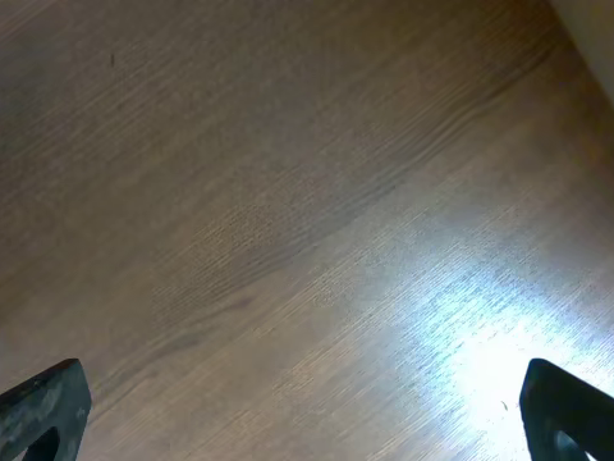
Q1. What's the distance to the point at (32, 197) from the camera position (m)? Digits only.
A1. 0.321

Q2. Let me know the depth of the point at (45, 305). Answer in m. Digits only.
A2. 0.327

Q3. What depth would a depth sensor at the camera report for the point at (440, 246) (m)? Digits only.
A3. 0.369

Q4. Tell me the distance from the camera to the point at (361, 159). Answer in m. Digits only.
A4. 0.355

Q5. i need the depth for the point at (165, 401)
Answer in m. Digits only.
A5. 0.344

